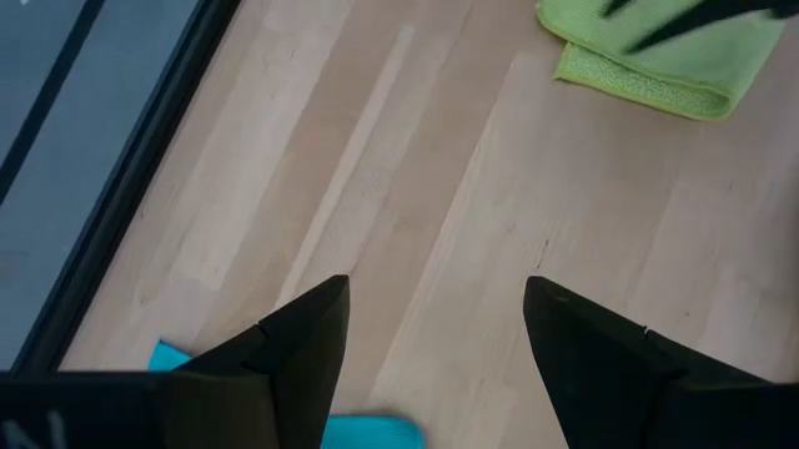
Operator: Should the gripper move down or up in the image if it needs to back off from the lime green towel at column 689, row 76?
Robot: down
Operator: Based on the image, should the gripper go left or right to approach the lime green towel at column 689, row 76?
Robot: right
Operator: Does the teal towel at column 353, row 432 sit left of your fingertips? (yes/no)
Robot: Yes
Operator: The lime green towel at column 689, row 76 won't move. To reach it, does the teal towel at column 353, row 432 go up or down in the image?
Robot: up
